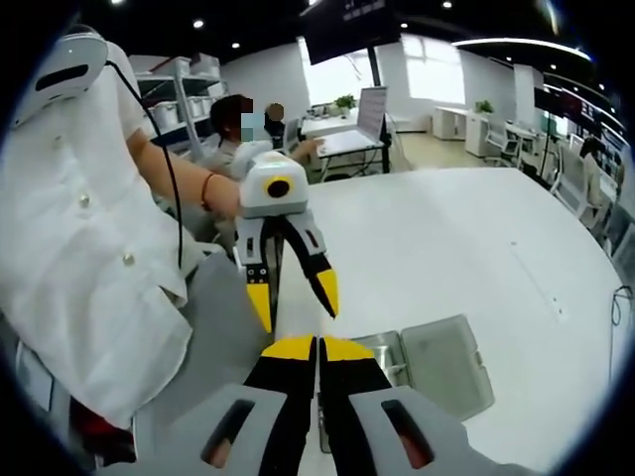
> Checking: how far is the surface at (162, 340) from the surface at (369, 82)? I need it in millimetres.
roughly 4865 millimetres
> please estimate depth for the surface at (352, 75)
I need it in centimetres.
roughly 333.3 centimetres
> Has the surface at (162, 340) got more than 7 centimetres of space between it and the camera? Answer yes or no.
yes
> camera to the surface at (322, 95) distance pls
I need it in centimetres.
roughly 366.8 centimetres
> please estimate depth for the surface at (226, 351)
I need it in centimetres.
roughly 25.7 centimetres
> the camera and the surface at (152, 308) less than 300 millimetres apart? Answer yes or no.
yes
